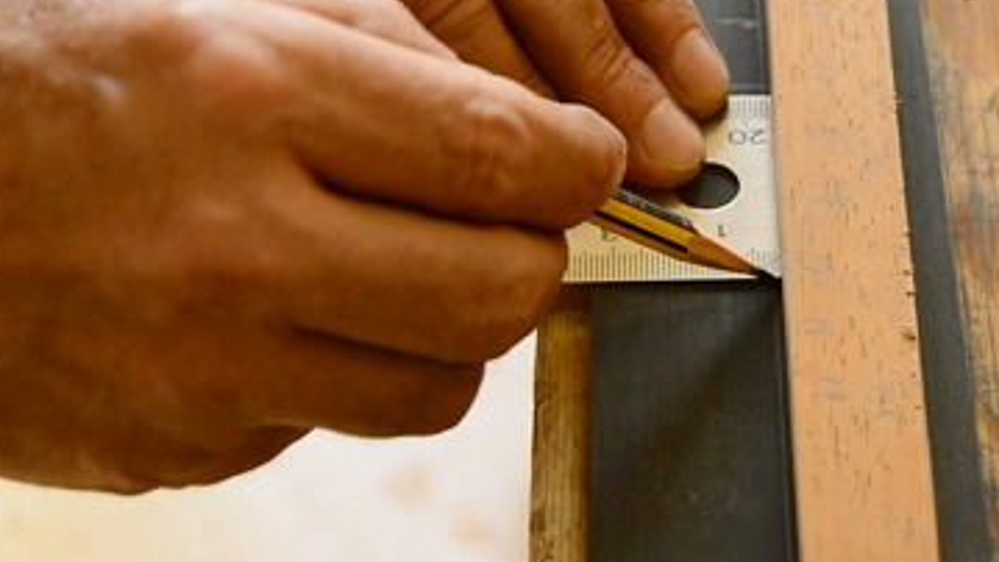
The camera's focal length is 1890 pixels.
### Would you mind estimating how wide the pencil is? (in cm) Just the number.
0.6

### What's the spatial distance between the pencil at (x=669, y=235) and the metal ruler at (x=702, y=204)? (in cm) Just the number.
2.7

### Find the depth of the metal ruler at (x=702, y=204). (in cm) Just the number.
33.6

